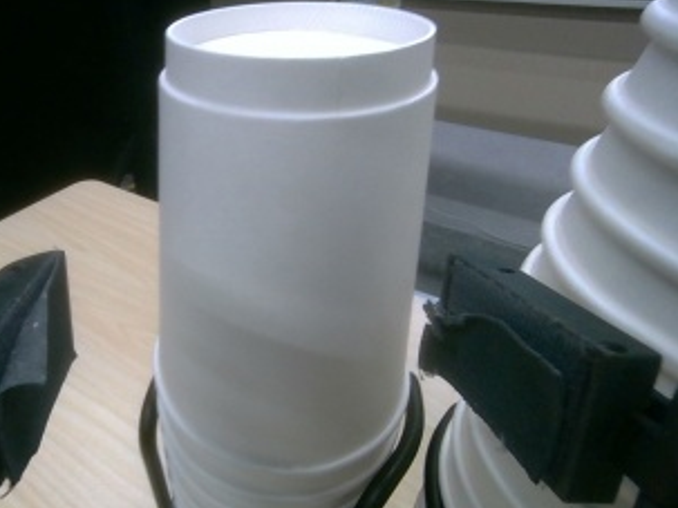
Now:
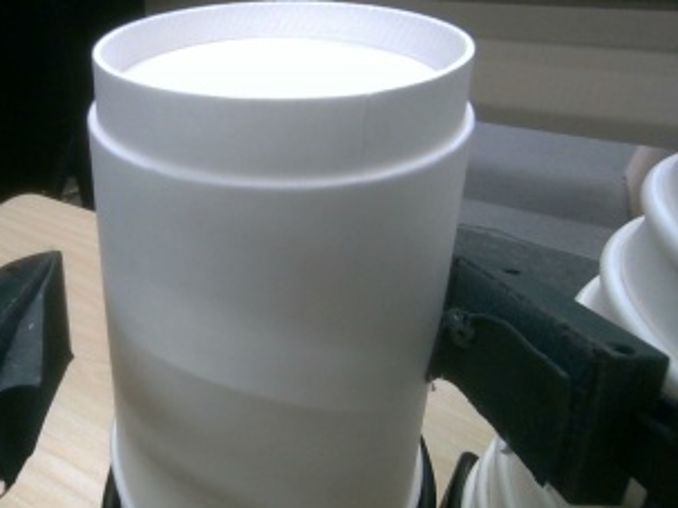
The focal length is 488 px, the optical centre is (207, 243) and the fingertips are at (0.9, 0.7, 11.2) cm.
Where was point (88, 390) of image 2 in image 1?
[132, 353]
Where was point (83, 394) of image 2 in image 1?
[128, 356]
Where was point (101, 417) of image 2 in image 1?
[142, 376]
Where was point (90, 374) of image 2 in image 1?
[134, 339]
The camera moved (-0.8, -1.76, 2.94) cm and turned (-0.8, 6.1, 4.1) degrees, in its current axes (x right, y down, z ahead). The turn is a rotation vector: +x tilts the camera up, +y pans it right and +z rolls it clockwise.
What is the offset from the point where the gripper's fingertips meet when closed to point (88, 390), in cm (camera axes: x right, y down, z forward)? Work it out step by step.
Match in image 1: (132, 353)
Lens distortion: small
Corrected for the turn = (132, 353) rotated by (0.8, -6.1, -4.1) degrees = (86, 355)
Parallax in y = 355 - 390 = -35 px
Pixels from centre = 355 - 243 = 112 px
Depth = (focal length * move down - pixels from centre * move ahead) / parallax = (488 * (-1.76) - 112 * 2.94) / (-35) = (-858.88 - 329.28) / (-35) = -1188.16 / (-35) = 33.9 cm
Right of the camera = (x - centre x) * depth / focal length = (88 - 207) * 33.9 / 488 = -8.3 cm
Down from the camera = (y - centre y) * depth / focal length = (390 - 243) * 33.9 / 488 = 10.2 cm
From the fingertips = (right, down, depth) - fingertips = (-8.3, 10.2, 33.9) - (0.9, 0.7, 11.2) = (-9.2, 9.5, 22.7) cm
Between the fingers? no
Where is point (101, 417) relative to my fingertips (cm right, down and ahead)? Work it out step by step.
Match in image 1: (142, 376)
Lens distortion: small
Corrected for the turn = (142, 376) rotated by (0.8, -6.1, -4.1) degrees = (98, 377)
Parallax in y = 377 - 417 = -40 px
Pixels from centre = 377 - 243 = 134 px
Depth = (focal length * move down - pixels from centre * move ahead) / parallax = (488 * (-1.76) - 134 * 2.94) / (-40) = (-858.88 - 393.96) / (-40) = -1252.84 / (-40) = 31.3 cm
Right of the camera = (x - centre x) * depth / focal length = (101 - 207) * 31.3 / 488 = -6.8 cm
Down from the camera = (y - centre y) * depth / focal length = (417 - 243) * 31.3 / 488 = 11.2 cm
From the fingertips = (right, down, depth) - fingertips = (-6.8, 11.2, 31.3) - (0.9, 0.7, 11.2) = (-7.7, 10.5, 20.1) cm
Between the fingers? no
